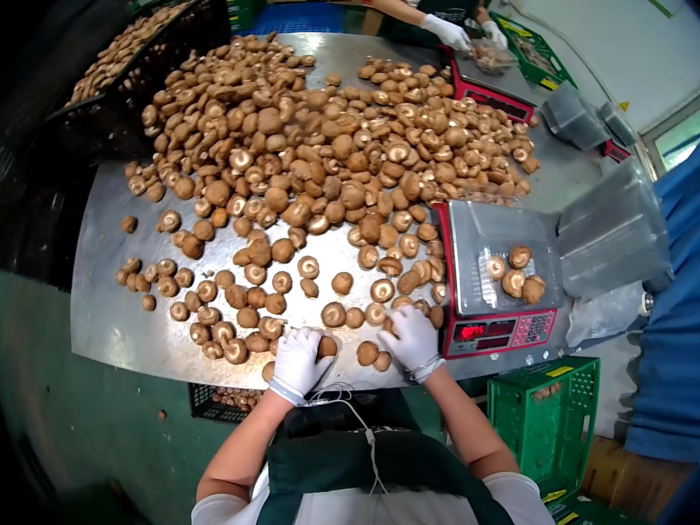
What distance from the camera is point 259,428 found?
1.120 feet

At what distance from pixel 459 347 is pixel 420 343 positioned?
11.2cm

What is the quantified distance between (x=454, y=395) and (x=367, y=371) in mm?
181

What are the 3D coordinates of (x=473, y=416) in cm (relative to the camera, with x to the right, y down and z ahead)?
(19.0, 24.2, 34.0)

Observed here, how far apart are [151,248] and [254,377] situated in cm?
38.2

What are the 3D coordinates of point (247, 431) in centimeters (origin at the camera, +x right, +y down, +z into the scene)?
(-16.4, 25.7, 33.3)

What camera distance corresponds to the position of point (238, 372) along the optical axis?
479 millimetres

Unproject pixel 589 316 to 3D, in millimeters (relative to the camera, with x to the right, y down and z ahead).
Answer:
(578, 129, 453)

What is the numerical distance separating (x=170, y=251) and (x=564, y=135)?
132.2 cm

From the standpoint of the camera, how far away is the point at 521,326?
480mm

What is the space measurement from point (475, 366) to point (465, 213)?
32.9cm

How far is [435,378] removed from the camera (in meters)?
0.395

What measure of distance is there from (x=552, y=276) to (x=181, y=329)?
2.495ft

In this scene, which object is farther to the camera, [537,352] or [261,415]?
[537,352]

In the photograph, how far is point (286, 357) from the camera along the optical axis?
405 mm

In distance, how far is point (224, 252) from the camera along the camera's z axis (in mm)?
529

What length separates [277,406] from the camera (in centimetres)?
37.0

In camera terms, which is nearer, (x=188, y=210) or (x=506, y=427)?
(x=188, y=210)

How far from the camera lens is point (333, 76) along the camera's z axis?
61.1 centimetres

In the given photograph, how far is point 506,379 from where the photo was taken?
689 millimetres

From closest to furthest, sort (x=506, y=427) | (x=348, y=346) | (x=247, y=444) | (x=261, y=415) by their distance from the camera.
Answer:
(x=247, y=444) < (x=261, y=415) < (x=348, y=346) < (x=506, y=427)

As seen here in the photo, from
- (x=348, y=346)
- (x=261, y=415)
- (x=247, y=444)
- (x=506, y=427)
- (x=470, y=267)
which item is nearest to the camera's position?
(x=247, y=444)
